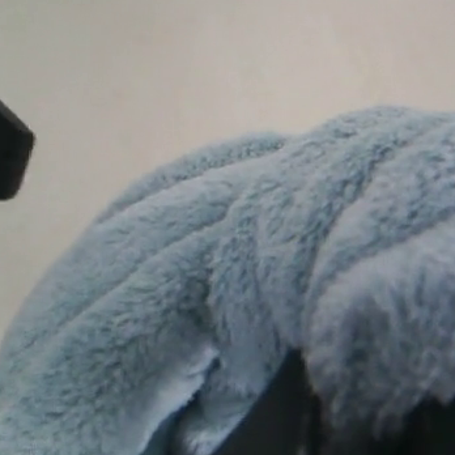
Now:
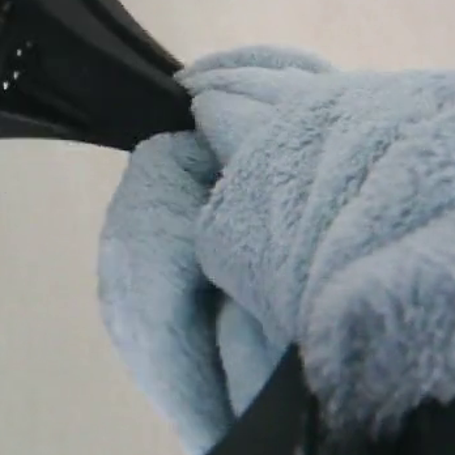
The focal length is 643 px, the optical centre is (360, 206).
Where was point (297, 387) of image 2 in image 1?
on the gripper
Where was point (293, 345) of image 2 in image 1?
on the gripper
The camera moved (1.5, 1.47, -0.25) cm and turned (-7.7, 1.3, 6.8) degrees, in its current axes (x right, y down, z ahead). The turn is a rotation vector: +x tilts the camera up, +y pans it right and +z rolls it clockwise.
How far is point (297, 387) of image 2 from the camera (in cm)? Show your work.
Same point in image 1: it moves with the camera, so can't triangulate
Depth by eye ~ 9.3 cm
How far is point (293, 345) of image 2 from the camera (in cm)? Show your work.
Same point in image 1: it moves with the camera, so can't triangulate
Depth by eye ~ 10.6 cm
